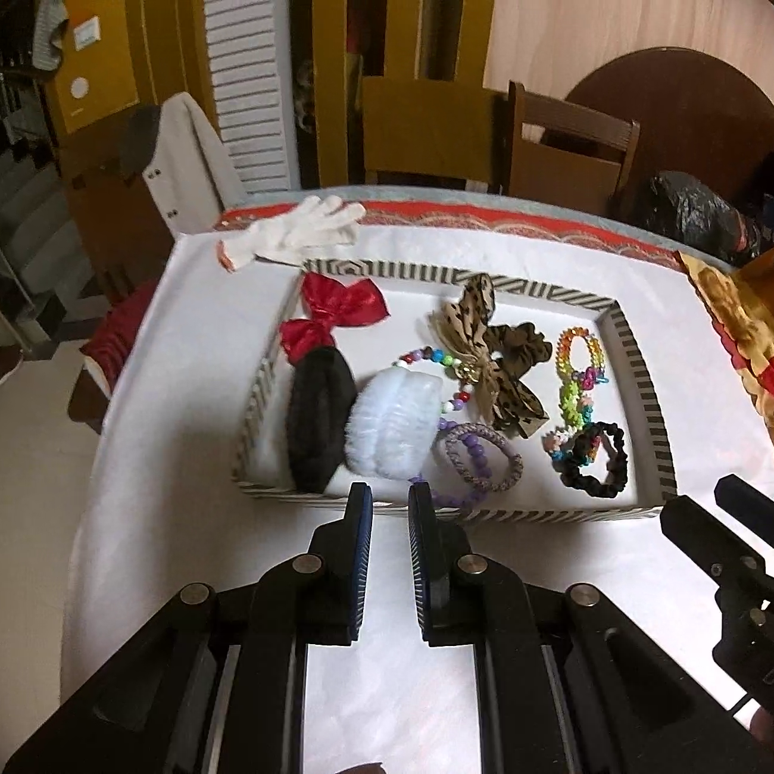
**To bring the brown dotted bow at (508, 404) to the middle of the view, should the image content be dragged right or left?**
left

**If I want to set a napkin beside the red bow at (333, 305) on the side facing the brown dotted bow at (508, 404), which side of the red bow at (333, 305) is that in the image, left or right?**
right

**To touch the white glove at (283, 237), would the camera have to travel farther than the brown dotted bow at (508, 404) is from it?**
yes

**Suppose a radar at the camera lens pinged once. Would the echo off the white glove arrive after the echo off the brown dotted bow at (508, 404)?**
yes

